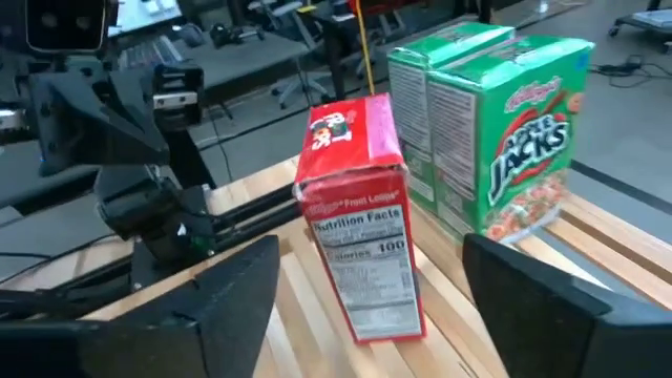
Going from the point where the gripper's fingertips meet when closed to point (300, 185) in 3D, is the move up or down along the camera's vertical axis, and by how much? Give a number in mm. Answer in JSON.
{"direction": "up", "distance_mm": 20}

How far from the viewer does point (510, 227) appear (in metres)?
0.219

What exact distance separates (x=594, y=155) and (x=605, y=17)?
2365 mm

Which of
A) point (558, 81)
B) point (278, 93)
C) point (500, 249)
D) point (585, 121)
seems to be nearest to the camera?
point (500, 249)

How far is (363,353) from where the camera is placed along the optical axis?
19.5 cm

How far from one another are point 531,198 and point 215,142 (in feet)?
8.958

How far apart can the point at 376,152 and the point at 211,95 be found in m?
0.759

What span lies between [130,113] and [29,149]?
3.028ft

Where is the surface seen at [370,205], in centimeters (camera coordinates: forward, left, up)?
(12.5, -1.0, -0.6)

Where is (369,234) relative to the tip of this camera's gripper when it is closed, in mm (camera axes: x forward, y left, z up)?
(25, 0, 1)

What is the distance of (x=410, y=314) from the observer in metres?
0.174

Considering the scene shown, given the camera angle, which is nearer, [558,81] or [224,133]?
[558,81]

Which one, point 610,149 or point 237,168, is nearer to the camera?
point 610,149

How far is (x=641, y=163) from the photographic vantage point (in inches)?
64.81

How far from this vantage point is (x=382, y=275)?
5.96 inches

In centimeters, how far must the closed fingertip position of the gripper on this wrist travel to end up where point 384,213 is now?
2.1

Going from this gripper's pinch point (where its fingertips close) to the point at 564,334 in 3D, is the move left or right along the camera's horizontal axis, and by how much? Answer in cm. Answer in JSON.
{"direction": "right", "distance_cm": 3.1}

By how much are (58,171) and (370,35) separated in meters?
3.173

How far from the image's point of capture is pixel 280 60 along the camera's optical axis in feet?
2.717

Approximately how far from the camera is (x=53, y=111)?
20.2 cm

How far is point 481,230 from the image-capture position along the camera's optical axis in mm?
207

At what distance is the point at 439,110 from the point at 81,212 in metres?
2.690

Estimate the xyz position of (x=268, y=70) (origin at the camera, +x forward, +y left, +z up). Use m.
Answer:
(0.825, 0.182, 0.289)

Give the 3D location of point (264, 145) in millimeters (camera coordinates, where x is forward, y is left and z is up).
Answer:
(2497, 580, 326)

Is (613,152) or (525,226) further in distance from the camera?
(613,152)

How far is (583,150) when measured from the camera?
5.930 ft

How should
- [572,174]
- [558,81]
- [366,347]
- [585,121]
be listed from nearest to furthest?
1. [558,81]
2. [366,347]
3. [572,174]
4. [585,121]
